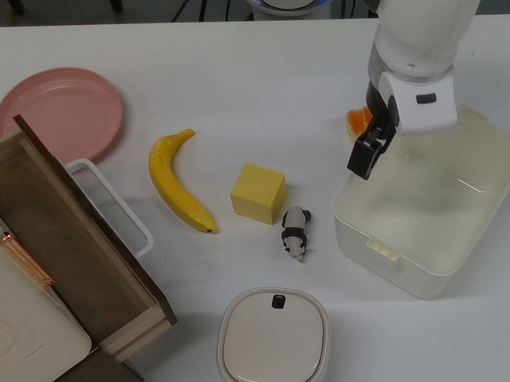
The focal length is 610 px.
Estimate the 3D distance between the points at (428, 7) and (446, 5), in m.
0.01
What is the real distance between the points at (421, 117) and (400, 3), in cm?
12.0
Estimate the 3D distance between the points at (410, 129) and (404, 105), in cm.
2.4
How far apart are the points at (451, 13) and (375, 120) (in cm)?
19.7
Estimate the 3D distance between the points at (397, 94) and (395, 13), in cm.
8.8
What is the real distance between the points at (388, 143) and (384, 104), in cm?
7.7
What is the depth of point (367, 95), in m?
0.71
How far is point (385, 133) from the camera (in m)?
0.73
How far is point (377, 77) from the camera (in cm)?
64.9
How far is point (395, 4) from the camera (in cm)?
55.5
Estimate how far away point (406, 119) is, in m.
0.63
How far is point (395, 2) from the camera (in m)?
0.56
